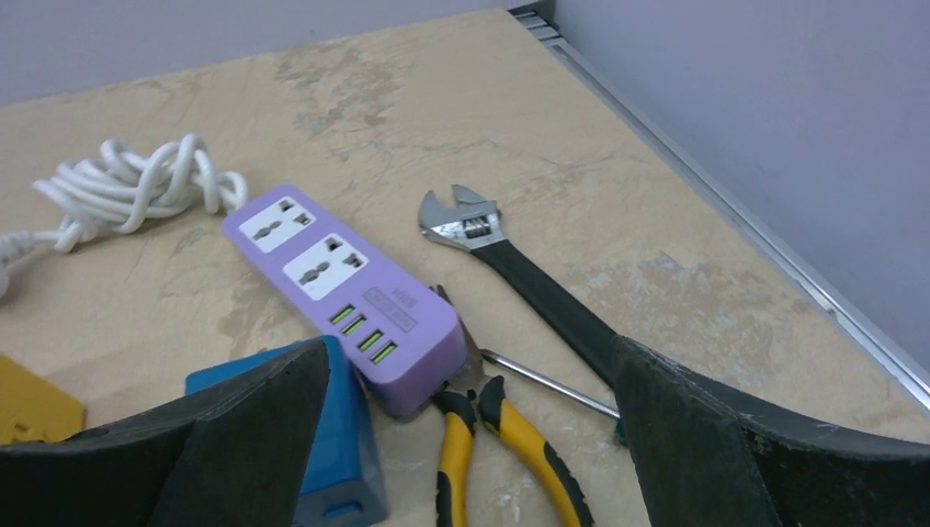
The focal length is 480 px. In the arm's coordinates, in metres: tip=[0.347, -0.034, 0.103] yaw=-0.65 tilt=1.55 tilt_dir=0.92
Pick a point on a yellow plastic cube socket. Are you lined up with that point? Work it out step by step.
Yellow plastic cube socket: pixel (40, 412)
Going straight down, the gripper lands at: (485, 457)
Gap right in the picture ≈ -0.190 m
Gap up in the picture ≈ 0.010 m
Picture right, in the arm's axes = (cos(yaw), sin(yaw)) = (cos(-0.65), sin(-0.65)) = (0.796, -0.605)
Picture up, in the arm's axes = (-sin(yaw), cos(yaw)) = (0.605, 0.796)
Move = gap right × picture right + gap up × picture up = -0.190 × (0.796, -0.605) + 0.010 × (0.605, 0.796) = (-0.145, 0.123) m
New position = tip + move = (0.347, -0.034) + (-0.145, 0.123) = (0.202, 0.089) m
Distance to move = √((-0.145)² + 0.123²) = 0.190 m
Lined up (within 0.02 m)? 0.190 ≥ 0.02, so no
